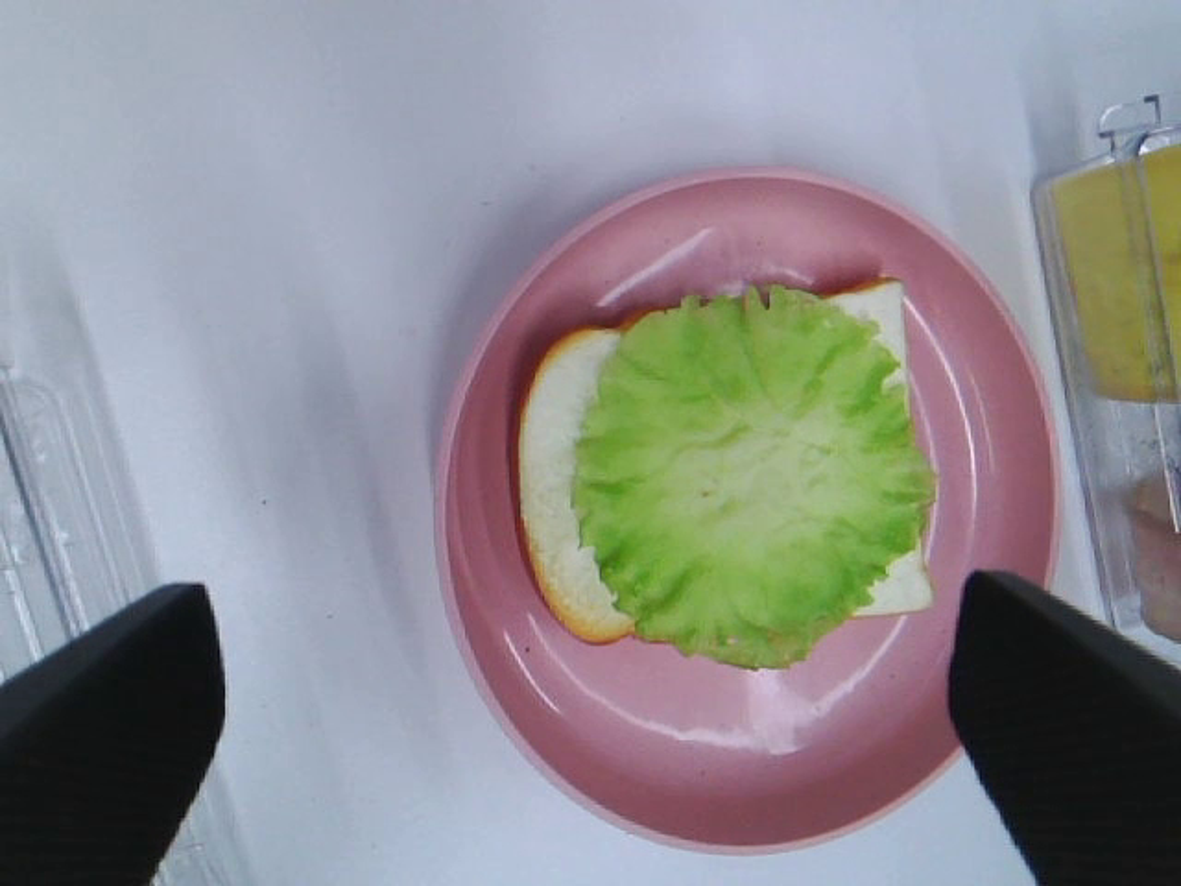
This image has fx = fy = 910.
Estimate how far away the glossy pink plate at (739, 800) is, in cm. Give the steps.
Physical size ≈ 20.4 cm
Opposite edges: (583, 798), (897, 208)
Size in pixels = sqrt((897 - 583)^2 + (798 - 208)^2) = 668 px
Distance from the camera = focal length * physical size / size in pixels = 910 * 20.4 / 668 = 27.8 cm
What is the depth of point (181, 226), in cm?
26.4
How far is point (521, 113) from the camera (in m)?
0.287
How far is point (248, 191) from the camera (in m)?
0.268
